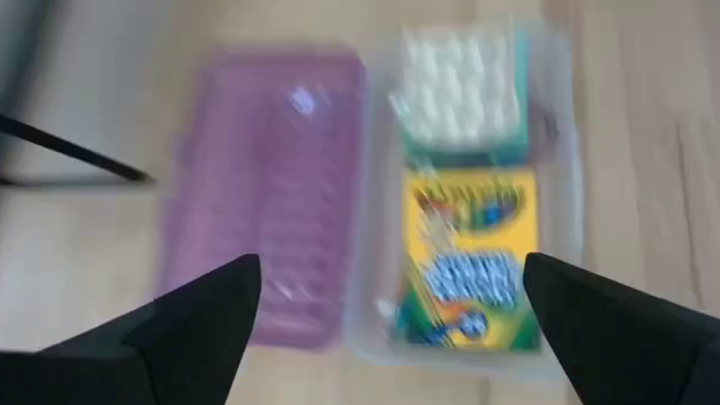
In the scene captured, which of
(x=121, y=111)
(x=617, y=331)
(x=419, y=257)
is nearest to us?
(x=617, y=331)

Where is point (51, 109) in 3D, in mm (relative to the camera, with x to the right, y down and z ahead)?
(-322, -97, 391)

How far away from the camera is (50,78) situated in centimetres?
40.4

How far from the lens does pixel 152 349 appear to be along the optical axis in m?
0.06

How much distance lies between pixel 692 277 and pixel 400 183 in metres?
0.18

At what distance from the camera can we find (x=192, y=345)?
7.2 centimetres

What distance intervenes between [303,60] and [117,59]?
0.22m

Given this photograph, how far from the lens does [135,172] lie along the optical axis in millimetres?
324

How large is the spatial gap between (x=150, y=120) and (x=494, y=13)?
31.1 cm

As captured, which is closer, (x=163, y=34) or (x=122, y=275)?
(x=122, y=275)

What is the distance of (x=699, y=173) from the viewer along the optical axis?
8.73 inches

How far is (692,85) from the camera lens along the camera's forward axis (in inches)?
9.23

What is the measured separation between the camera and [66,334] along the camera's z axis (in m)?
0.32

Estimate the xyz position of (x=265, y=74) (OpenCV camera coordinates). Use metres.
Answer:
(-0.079, -0.106, 0.314)

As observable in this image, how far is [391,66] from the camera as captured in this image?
0.28m

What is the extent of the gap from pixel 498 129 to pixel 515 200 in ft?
0.14

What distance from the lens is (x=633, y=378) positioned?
0.07m

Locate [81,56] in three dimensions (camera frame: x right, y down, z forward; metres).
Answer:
(-0.296, -0.156, 0.399)

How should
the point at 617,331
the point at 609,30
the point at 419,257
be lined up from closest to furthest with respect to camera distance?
the point at 617,331, the point at 419,257, the point at 609,30

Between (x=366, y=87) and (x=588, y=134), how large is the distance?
150 millimetres

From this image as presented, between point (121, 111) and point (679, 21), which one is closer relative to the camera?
point (679, 21)

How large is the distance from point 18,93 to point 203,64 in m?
0.24
